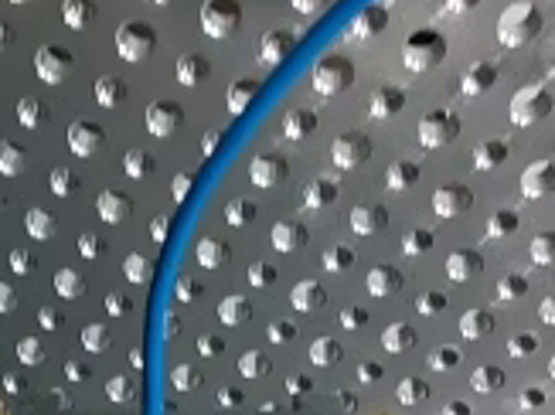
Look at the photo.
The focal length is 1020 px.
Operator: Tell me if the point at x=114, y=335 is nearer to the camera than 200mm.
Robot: No
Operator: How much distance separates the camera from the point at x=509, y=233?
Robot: Roughly 26.2cm
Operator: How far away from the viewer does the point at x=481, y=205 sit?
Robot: Roughly 25.8cm
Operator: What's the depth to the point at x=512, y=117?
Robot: Roughly 24.5cm
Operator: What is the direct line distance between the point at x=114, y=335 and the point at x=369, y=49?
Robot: Roughly 10.5cm
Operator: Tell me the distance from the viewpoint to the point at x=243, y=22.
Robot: Roughly 23.3cm
